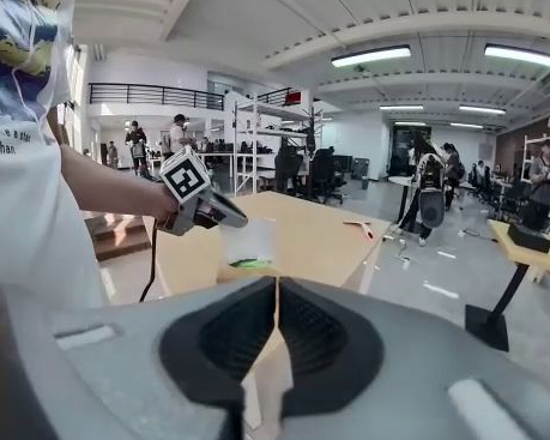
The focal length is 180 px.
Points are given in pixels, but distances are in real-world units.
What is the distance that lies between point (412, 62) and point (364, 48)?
107.9 cm

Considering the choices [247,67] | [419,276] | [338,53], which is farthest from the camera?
[247,67]

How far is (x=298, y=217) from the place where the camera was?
3.260ft

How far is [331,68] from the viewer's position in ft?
9.091

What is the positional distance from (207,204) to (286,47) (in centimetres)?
336.1

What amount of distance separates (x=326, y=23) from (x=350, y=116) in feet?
12.945

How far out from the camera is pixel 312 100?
384.4cm

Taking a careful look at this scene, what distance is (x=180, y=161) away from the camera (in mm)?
269

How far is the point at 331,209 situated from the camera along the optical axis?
111.7cm

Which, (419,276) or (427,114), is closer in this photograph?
(419,276)

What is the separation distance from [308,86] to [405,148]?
12.344ft

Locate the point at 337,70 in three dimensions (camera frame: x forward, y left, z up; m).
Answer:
(2.791, -1.308, 3.037)

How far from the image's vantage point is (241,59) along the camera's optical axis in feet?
7.661

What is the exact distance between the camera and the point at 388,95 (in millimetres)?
3741

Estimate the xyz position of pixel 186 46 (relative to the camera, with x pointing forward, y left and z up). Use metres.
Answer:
(1.688, 1.323, 2.420)

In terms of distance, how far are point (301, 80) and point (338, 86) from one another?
93.2 centimetres

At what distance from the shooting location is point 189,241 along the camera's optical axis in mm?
726

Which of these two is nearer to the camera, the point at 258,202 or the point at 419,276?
the point at 258,202

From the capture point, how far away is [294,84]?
339.3cm

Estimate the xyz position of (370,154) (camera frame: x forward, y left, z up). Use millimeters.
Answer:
(5019, -3064, 2003)

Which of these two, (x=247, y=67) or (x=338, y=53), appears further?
(x=247, y=67)

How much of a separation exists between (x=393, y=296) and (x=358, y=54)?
2.898m

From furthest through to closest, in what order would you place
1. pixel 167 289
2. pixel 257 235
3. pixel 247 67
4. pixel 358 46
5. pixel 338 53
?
pixel 247 67 → pixel 338 53 → pixel 358 46 → pixel 167 289 → pixel 257 235
